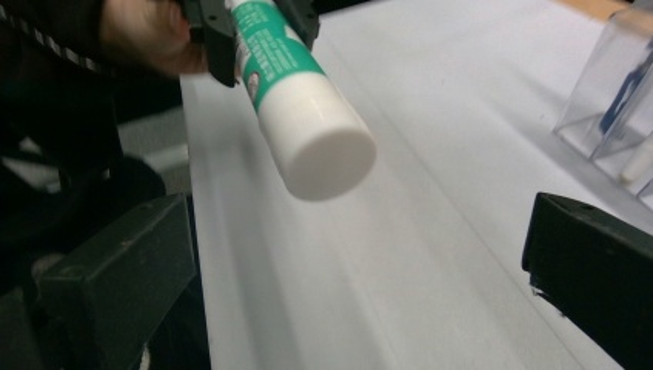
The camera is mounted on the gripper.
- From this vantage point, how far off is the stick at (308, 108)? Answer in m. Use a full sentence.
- The stick at (308, 108) is at a depth of 0.102 m.
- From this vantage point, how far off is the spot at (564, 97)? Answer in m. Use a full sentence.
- The spot at (564, 97) is at a depth of 0.324 m.
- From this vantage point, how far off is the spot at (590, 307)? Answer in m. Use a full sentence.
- The spot at (590, 307) is at a depth of 0.069 m.
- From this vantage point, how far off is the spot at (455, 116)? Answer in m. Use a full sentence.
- The spot at (455, 116) is at a depth of 0.327 m.
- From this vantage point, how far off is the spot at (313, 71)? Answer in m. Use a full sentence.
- The spot at (313, 71) is at a depth of 0.114 m.
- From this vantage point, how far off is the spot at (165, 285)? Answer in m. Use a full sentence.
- The spot at (165, 285) is at a depth of 0.072 m.
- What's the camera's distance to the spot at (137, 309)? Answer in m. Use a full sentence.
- The spot at (137, 309) is at a depth of 0.063 m.
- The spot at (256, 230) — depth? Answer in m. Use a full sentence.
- The distance from the camera to the spot at (256, 230) is 0.272 m.
